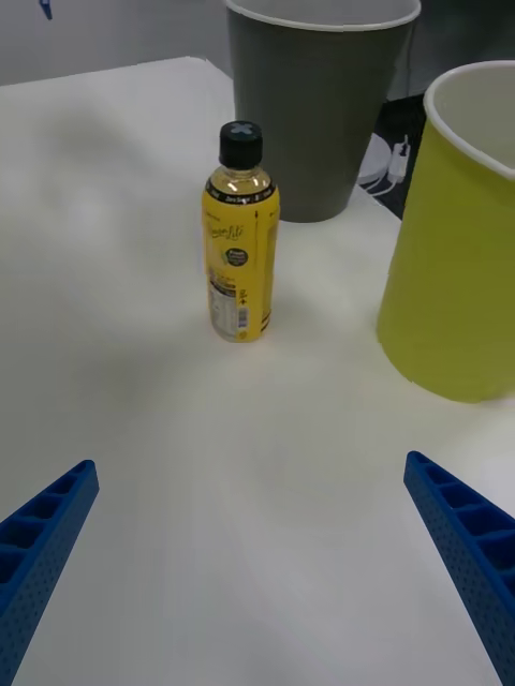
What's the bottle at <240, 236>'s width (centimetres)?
Around 6.1 cm
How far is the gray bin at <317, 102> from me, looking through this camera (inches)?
Around 17.0 in
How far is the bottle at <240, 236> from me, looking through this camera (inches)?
Around 13.1 in
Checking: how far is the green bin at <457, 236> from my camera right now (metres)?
Around 0.289 m
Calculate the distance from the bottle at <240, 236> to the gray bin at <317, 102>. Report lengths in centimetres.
Around 20.8 cm
